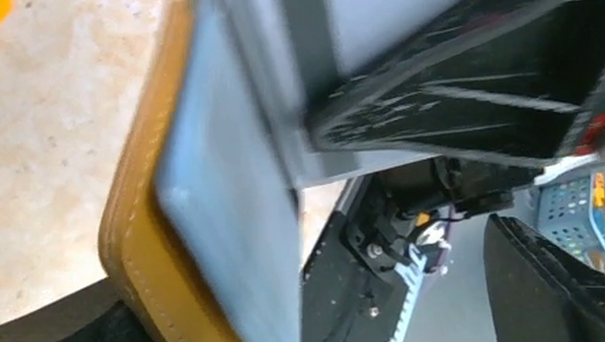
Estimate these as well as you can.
### What's the camera depth reading for point [338, 23] in m?
0.154

### Does point [322, 217] lie beyond 0.3 m of the camera?
yes

### Checking: how far is point [172, 266] from my camera right now in m?
0.101

### Need depth of point [414, 329] from the camera. (in m)
0.556

### Is point [480, 3] more distant from the camera than 0.09 m?
yes

### Which is more close to camera, point [510, 32] or point [582, 237]?
point [510, 32]

